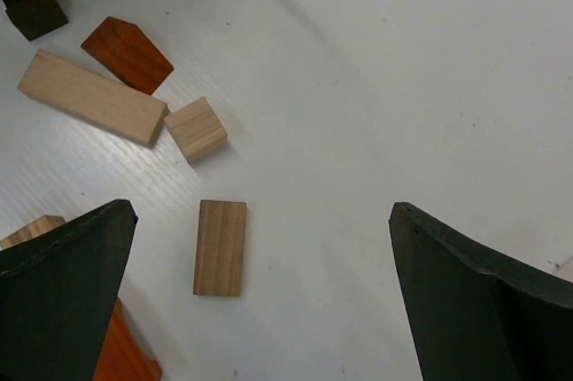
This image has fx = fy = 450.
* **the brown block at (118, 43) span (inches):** 2.1
